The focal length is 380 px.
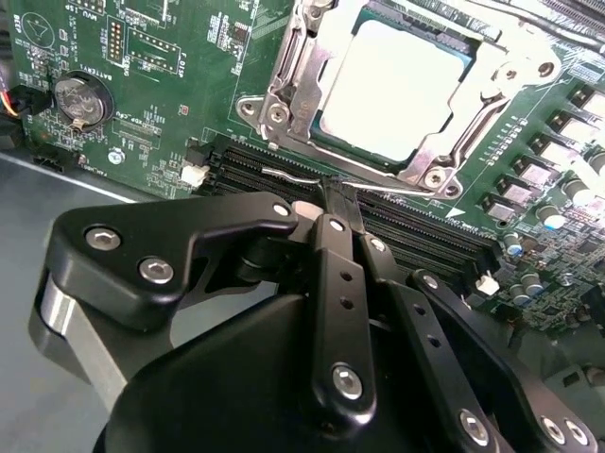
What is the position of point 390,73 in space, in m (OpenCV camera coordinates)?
(0.031, -0.052, 0.129)

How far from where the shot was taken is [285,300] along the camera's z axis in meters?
0.089

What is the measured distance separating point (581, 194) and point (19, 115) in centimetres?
22.8

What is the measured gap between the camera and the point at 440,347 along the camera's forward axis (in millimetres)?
85

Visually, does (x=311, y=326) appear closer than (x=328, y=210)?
Yes

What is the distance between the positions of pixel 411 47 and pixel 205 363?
4.47 inches

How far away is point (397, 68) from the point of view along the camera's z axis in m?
0.127

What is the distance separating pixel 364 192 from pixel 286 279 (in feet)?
0.229

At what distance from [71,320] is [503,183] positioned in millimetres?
159

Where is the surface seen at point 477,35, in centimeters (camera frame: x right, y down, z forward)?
(5.8, -6.2, 12.1)

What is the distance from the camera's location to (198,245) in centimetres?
9.0

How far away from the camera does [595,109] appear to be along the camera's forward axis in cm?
13.0

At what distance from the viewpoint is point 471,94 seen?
13.2 cm

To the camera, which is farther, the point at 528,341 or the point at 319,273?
the point at 528,341

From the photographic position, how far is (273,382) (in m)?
0.068

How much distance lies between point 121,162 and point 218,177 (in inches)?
2.00

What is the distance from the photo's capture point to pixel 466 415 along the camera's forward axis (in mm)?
69

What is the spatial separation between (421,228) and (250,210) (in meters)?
0.100

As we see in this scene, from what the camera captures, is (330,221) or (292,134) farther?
(292,134)

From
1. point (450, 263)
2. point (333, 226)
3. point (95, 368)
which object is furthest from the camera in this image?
point (450, 263)

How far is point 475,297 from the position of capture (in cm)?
17.9

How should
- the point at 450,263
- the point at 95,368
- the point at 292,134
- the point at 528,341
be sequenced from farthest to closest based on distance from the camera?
the point at 528,341, the point at 450,263, the point at 292,134, the point at 95,368

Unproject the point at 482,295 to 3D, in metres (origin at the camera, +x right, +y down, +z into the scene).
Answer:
(0.087, 0.035, 0.178)
